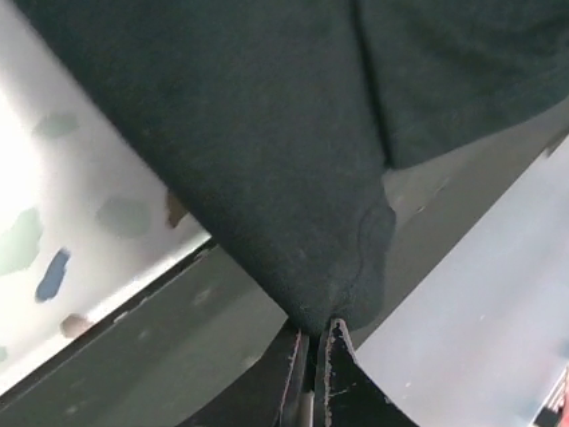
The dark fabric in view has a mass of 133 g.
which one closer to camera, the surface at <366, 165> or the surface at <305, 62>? The nearer one is the surface at <305, 62>.
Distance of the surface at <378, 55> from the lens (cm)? Roughly 21.5 cm.
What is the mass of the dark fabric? 133 g
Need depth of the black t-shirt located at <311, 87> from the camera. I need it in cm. It's roughly 19.8 cm from the lens.
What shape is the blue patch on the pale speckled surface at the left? A rounded, elongated blob
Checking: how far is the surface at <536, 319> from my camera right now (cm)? That's 48.2 cm.
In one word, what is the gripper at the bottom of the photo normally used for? Grasping
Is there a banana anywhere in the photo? No
